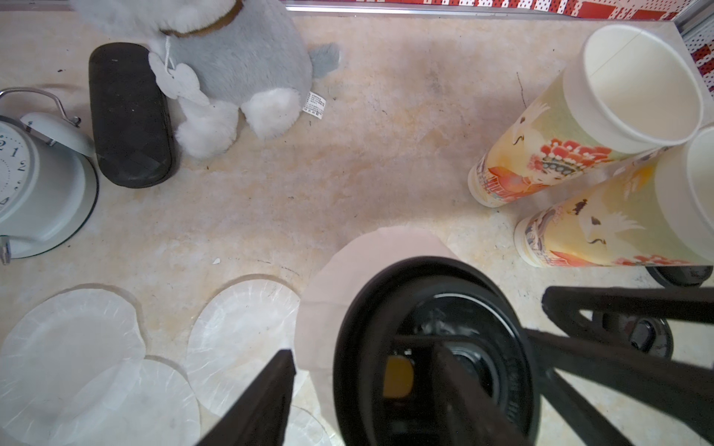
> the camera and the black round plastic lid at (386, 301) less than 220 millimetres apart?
yes
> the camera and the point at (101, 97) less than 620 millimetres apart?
yes
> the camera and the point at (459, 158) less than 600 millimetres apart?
yes
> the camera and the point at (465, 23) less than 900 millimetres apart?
yes
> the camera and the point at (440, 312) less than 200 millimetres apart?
yes
